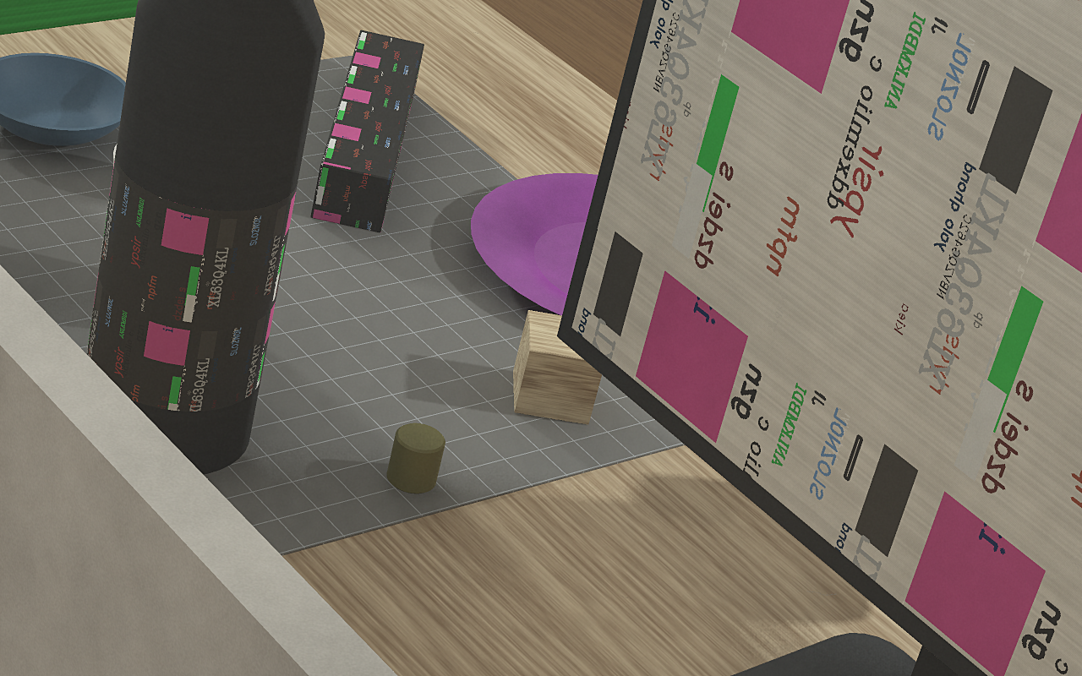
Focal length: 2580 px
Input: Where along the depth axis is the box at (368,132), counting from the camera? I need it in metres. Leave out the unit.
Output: 1.56
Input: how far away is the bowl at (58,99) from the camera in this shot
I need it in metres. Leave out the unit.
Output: 1.58
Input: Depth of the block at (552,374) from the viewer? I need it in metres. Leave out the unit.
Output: 1.39
